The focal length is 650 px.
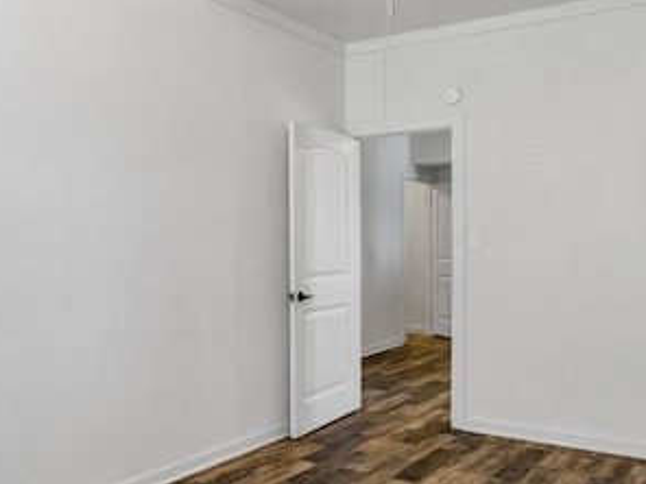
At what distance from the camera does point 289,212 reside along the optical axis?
421cm

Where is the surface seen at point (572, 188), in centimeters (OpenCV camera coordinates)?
(154, -33, 393)

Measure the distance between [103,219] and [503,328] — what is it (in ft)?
8.24

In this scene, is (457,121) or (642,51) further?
(457,121)

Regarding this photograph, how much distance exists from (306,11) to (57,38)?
1680 mm

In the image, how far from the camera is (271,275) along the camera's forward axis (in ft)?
13.7

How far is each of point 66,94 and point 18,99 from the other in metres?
0.23

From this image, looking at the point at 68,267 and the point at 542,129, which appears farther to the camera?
the point at 542,129

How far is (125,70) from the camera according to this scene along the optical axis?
10.8 feet

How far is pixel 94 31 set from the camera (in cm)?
316

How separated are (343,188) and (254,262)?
0.99 m

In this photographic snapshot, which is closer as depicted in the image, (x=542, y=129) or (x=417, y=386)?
(x=542, y=129)

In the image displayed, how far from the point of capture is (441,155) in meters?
8.19

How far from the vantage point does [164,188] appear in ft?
11.4

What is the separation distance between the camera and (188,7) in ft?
11.9

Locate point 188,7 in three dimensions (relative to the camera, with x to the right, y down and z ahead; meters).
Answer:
(-0.71, -1.26, 3.61)

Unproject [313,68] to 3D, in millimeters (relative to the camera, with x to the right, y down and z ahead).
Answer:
(-55, -1197, 4567)

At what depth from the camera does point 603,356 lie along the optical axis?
12.5ft

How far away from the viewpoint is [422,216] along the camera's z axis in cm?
855

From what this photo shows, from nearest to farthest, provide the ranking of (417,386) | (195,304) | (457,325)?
(195,304), (457,325), (417,386)

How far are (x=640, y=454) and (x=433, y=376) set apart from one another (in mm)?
2458

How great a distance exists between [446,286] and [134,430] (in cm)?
570

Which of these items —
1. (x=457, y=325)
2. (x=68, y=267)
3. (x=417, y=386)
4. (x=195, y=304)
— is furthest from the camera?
(x=417, y=386)
